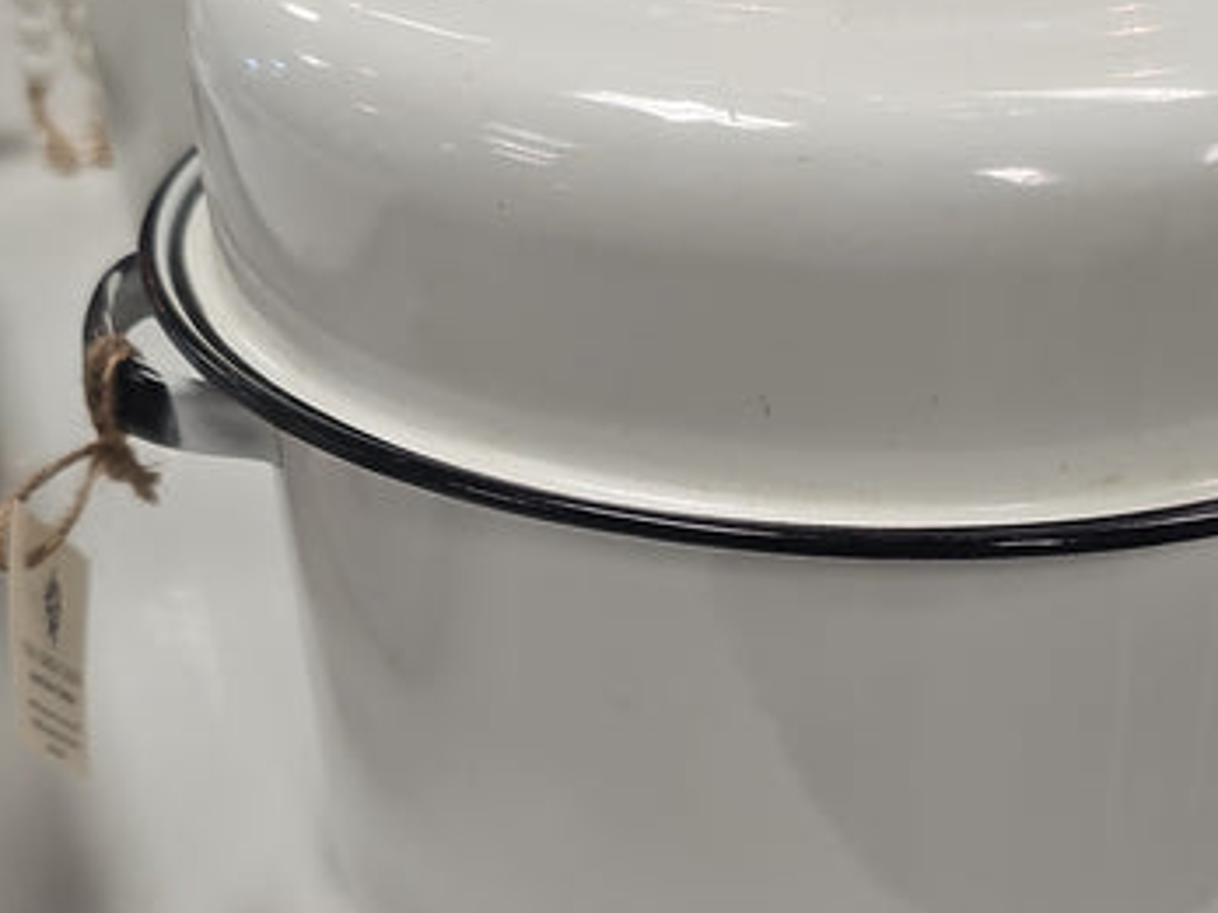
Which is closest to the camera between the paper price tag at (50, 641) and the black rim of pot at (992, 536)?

The black rim of pot

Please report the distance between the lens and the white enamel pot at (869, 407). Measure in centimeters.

49.3 centimetres

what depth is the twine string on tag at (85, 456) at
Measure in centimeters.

58.9 centimetres

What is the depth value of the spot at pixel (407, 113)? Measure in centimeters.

49.9 centimetres

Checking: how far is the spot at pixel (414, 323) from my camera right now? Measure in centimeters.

51.3 centimetres

